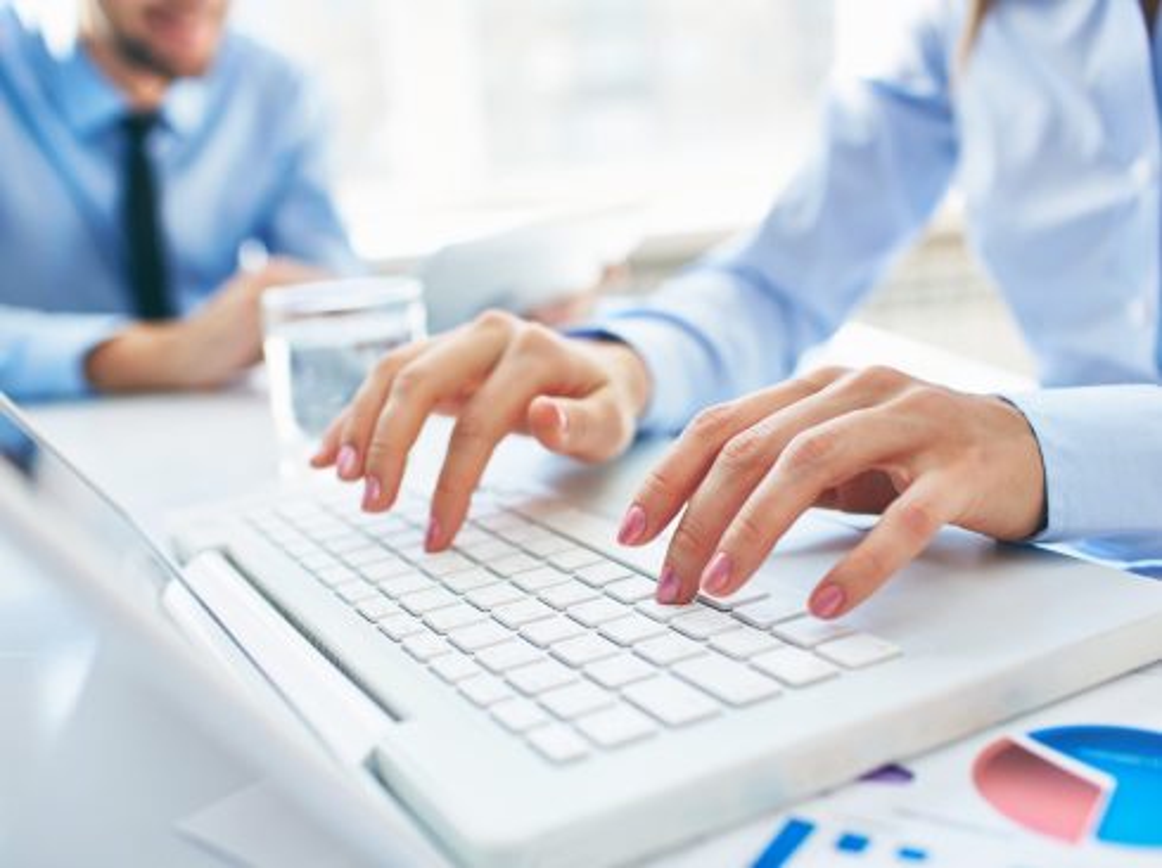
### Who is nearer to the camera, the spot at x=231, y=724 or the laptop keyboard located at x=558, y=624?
The spot at x=231, y=724.

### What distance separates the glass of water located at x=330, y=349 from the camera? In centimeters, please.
95.4cm.

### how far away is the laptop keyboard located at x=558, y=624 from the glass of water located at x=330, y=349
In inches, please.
17.8in.

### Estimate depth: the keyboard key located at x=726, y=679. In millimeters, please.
487mm.

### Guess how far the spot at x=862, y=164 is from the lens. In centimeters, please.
100.5cm.

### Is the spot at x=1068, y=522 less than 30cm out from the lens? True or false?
False.

